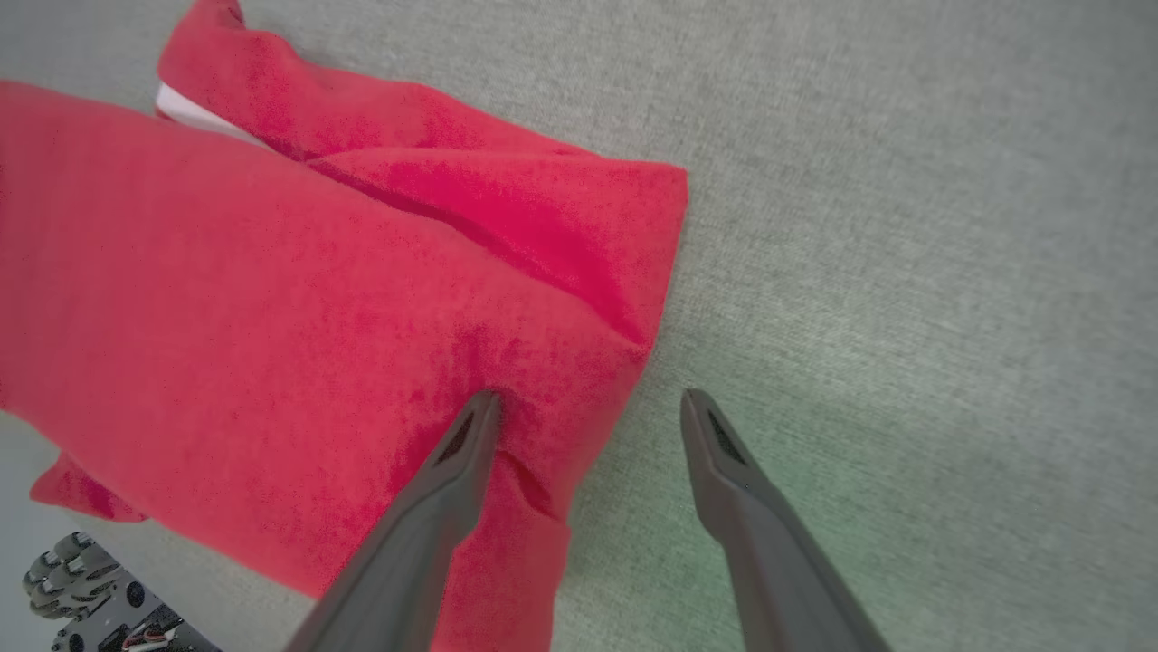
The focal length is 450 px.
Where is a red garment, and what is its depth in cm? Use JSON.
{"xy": [271, 317], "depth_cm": 11.1}
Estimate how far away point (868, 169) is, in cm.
12.4
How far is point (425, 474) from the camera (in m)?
0.082
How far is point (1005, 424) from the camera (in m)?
0.113
